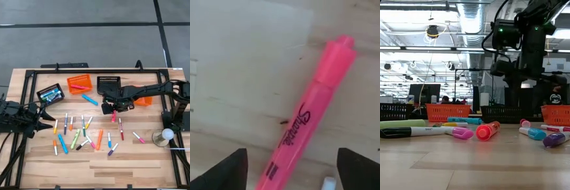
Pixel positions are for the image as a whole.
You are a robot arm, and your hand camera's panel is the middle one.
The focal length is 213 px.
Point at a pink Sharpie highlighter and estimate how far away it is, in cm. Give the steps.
Location: (305, 121)
Endpoints: (294, 113), (317, 125)
Apparent size = √((317 - 294)² + (125 - 113)²) = 26 px
Real size ≈ 1.6 cm
Distance from the camera = focal length × real size / apparent size = 213 × 1.6 / 26 = 13.1 cm
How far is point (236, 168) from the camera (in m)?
0.083
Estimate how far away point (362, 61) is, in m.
0.131
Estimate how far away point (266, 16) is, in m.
0.133
